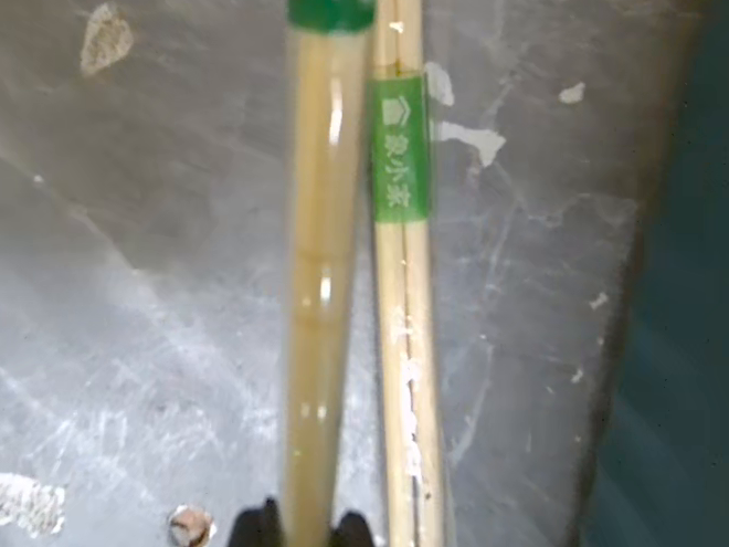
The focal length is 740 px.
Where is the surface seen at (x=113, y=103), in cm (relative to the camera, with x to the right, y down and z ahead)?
(-4.8, -3.0, 13.3)

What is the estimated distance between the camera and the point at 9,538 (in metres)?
0.153

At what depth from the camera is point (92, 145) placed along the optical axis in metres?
0.135

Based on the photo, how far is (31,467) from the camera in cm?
15.0

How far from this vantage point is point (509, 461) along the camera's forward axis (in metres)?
0.178

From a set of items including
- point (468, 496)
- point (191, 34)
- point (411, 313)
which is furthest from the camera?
point (468, 496)

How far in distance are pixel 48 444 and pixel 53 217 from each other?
4.4cm

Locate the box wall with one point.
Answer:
(714,295)

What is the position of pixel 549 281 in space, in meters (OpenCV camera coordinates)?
(0.039, 0.000, 0.168)

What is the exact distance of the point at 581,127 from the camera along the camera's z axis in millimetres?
160

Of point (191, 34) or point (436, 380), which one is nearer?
point (191, 34)

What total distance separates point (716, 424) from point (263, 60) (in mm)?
98

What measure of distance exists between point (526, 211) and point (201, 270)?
0.069m

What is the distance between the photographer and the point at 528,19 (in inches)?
5.91

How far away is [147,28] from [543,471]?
12.6 cm

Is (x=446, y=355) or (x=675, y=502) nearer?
(x=675, y=502)

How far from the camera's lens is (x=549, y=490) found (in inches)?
7.21

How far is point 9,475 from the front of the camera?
0.149 meters
